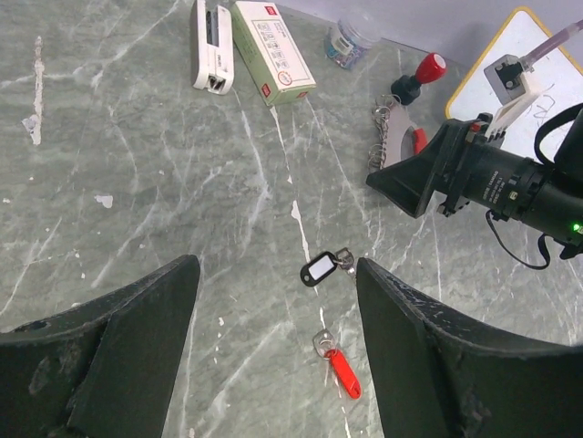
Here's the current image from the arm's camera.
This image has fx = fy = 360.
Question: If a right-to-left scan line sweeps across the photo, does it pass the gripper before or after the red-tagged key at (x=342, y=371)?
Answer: after

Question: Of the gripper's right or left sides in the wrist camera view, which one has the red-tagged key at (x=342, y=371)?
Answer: right

